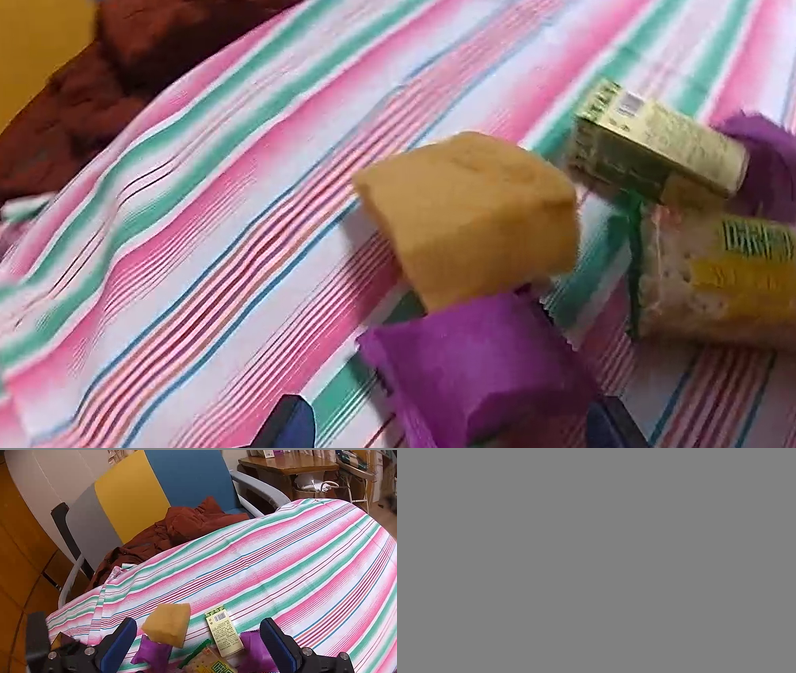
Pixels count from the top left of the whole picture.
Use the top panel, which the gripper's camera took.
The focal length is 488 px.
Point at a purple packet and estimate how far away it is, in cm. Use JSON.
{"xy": [480, 383], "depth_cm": 12.9}
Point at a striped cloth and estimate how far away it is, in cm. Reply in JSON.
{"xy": [238, 225], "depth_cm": 19.8}
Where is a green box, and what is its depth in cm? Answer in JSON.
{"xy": [658, 149], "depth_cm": 17.0}
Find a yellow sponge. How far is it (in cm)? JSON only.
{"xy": [472, 212], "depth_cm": 14.3}
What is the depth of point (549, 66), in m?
0.24
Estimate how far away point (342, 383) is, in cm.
16.2
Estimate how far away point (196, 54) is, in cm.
31.2
